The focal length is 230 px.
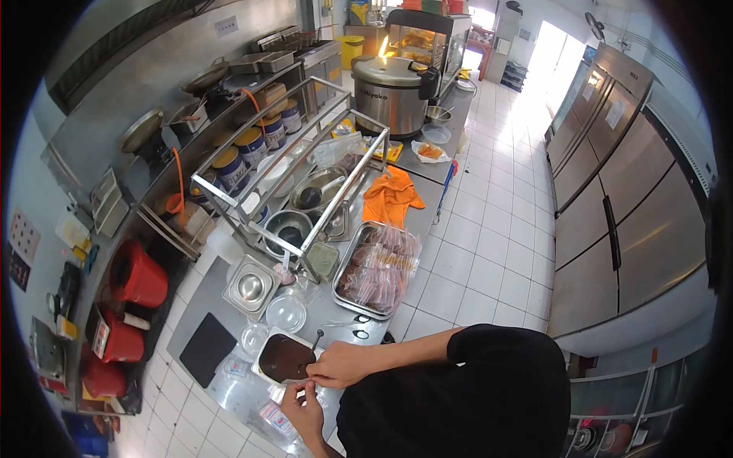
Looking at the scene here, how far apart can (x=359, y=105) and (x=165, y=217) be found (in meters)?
1.993

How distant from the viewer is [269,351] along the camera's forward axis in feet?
1.906

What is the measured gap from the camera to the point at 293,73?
1921 millimetres

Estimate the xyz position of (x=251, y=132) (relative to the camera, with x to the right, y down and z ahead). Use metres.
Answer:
(-1.110, -0.990, 1.920)

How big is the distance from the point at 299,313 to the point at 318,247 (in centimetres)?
22.9

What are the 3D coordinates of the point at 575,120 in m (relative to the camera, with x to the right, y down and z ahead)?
(2.406, -1.313, 1.603)

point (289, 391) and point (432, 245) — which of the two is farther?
point (432, 245)

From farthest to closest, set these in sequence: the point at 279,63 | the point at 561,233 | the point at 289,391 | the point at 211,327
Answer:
the point at 279,63
the point at 561,233
the point at 211,327
the point at 289,391

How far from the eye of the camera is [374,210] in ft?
2.910

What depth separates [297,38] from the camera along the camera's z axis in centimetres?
201.0

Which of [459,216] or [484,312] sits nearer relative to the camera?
[484,312]

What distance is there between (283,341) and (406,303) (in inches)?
42.80

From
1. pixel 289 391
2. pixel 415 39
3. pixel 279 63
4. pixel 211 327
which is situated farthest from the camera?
pixel 279 63

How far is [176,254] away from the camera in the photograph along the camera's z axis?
4.894ft

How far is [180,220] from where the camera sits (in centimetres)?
160.4

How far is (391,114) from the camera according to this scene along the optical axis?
1029mm

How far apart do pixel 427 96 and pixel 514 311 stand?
1.651 m

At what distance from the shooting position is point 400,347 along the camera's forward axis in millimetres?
405

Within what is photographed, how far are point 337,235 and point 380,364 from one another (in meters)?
0.567

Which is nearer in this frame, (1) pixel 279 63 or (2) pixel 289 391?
(2) pixel 289 391

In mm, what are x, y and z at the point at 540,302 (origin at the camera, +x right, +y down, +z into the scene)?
(1526, 590, 1563)

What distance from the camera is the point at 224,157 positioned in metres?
1.844

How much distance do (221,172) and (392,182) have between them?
5.598ft
